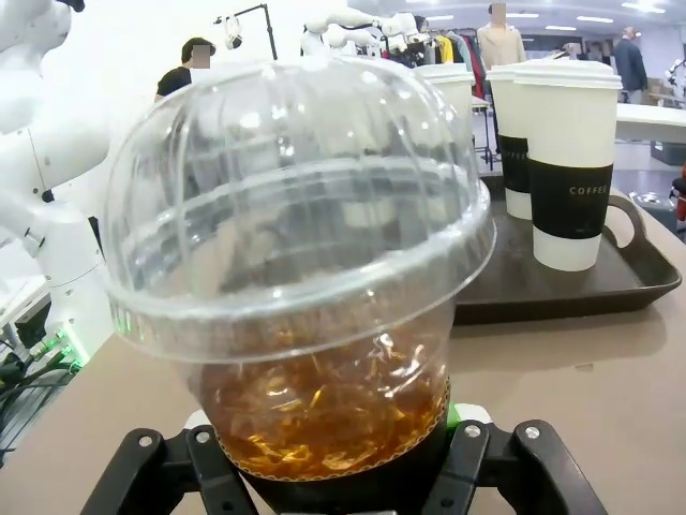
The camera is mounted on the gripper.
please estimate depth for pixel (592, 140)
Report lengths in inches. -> 9.0
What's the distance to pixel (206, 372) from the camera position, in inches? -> 3.0
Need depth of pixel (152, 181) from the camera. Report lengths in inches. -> 2.8
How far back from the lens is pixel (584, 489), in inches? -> 2.6
